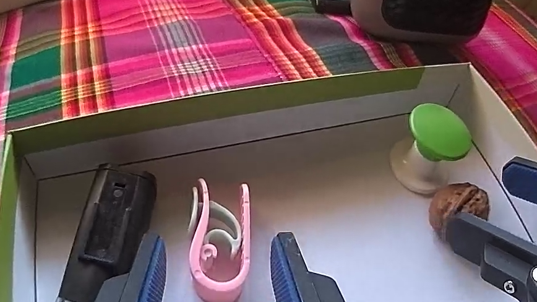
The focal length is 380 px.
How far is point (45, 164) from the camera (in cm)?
16.3
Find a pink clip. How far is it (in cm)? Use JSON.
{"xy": [218, 292], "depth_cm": 12.4}
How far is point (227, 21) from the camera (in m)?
0.261
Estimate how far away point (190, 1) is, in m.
0.281
